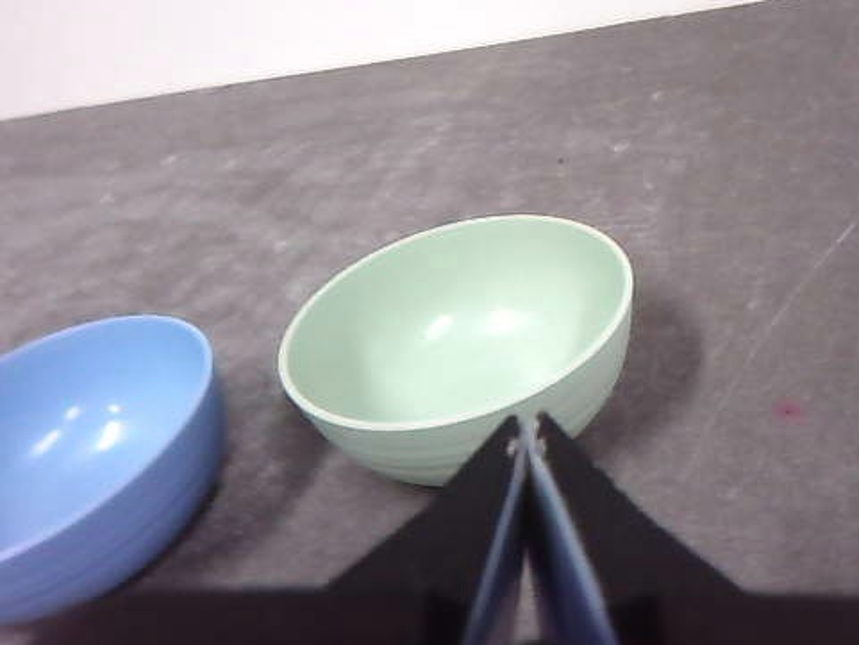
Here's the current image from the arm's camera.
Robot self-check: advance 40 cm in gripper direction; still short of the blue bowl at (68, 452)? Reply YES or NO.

NO

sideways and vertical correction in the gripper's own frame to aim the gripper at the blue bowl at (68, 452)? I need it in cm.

left: 20.0 cm; down: 12.5 cm

